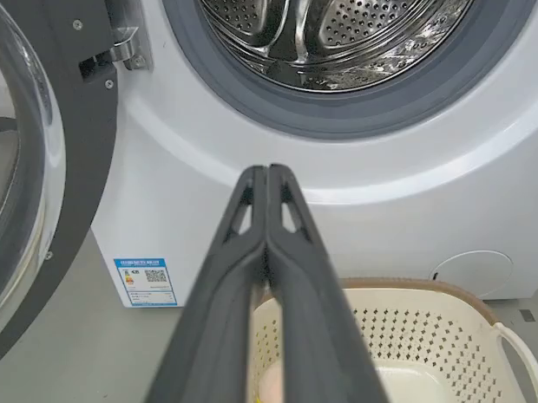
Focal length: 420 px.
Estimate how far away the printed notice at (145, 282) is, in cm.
58.3
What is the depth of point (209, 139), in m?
0.465
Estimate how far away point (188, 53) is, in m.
0.404
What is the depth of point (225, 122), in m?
0.452
